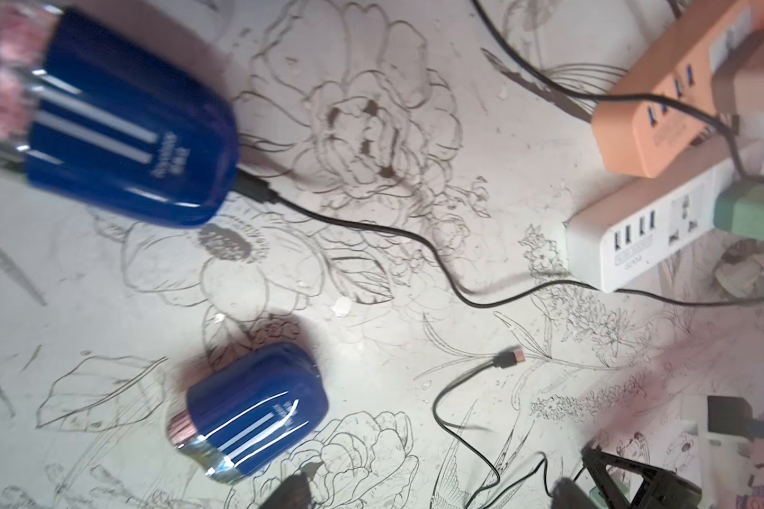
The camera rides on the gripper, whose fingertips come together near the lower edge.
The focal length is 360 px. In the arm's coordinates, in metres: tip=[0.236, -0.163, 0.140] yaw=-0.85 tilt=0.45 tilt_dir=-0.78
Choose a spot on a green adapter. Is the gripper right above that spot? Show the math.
Green adapter: pixel (757, 210)
Going straight down, the gripper lands at: (332, 297)
Gap right in the picture ≈ 0.273 m
Gap up in the picture ≈ 0.032 m
Picture right, in the arm's axes = (cos(yaw), sin(yaw)) = (cos(-0.85), sin(-0.85)) = (0.660, -0.751)
Picture up, in the arm's axes = (-sin(yaw), cos(yaw)) = (0.751, 0.660)
Move = gap right × picture right + gap up × picture up = 0.273 × (0.660, -0.751) + 0.032 × (0.751, 0.660) = (0.204, -0.184) m
Target = tip + move = (0.236, -0.163) + (0.204, -0.184) = (0.440, -0.347) m
Distance to move = √(0.204² + (-0.184)²) = 0.275 m
Lined up (within 0.02 m)? 0.275 ≥ 0.02, so no
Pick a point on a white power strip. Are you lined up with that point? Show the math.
White power strip: pixel (634, 228)
Going straight down, the gripper lands at: (332, 297)
Gap right in the picture ≈ 0.194 m
Gap up in the picture ≈ 0.024 m
Picture right, in the arm's axes = (cos(yaw), sin(yaw)) = (cos(-0.85), sin(-0.85)) = (0.660, -0.751)
Picture up, in the arm's axes = (-sin(yaw), cos(yaw)) = (0.751, 0.660)
Move = gap right × picture right + gap up × picture up = 0.194 × (0.660, -0.751) + 0.024 × (0.751, 0.660) = (0.146, -0.130) m
Target = tip + move = (0.236, -0.163) + (0.146, -0.130) = (0.382, -0.293) m
Distance to move = √(0.146² + (-0.130)²) = 0.195 m
Lined up (within 0.02 m)? 0.195 ≥ 0.02, so no
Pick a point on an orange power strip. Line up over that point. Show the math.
Orange power strip: pixel (644, 133)
Going straight down, the gripper lands at: (332, 297)
Gap right in the picture ≈ 0.183 m
Gap up in the picture ≈ 0.078 m
Picture right, in the arm's axes = (cos(yaw), sin(yaw)) = (cos(-0.85), sin(-0.85)) = (0.660, -0.751)
Picture up, in the arm's axes = (-sin(yaw), cos(yaw)) = (0.751, 0.660)
Move = gap right × picture right + gap up × picture up = 0.183 × (0.660, -0.751) + 0.078 × (0.751, 0.660) = (0.179, -0.086) m
Target = tip + move = (0.236, -0.163) + (0.179, -0.086) = (0.415, -0.249) m
Distance to move = √(0.179² + (-0.086)²) = 0.199 m
Lined up to begin with (within 0.02 m)? 0.199 ≥ 0.02, so no
